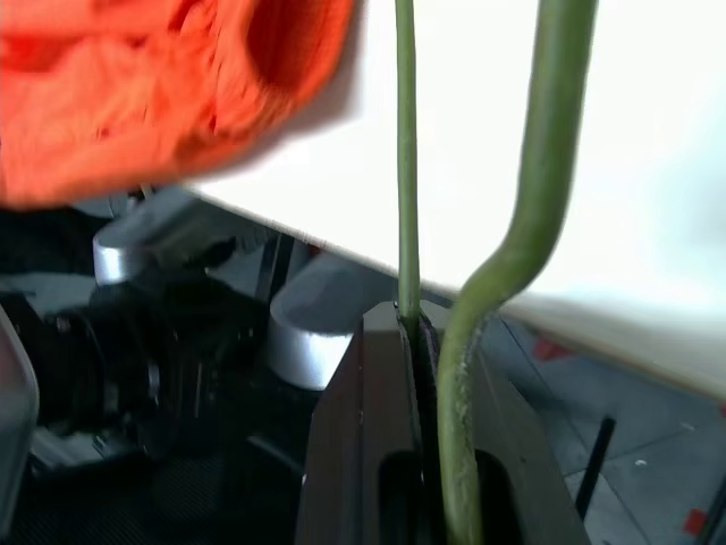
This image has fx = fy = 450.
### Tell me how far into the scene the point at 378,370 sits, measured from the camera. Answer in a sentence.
Its depth is about 7.0 cm.

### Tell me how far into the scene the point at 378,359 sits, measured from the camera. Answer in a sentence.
Its depth is about 7.2 cm.

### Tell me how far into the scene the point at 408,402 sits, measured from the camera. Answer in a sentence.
Its depth is about 6.4 cm.

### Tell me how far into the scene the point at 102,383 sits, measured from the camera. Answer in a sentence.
Its depth is about 24.6 cm.

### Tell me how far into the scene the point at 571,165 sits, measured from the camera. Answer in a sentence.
Its depth is about 4.5 cm.

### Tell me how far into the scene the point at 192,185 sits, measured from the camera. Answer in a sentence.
Its depth is about 17.9 cm.

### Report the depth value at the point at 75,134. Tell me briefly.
Approximately 19.3 cm.

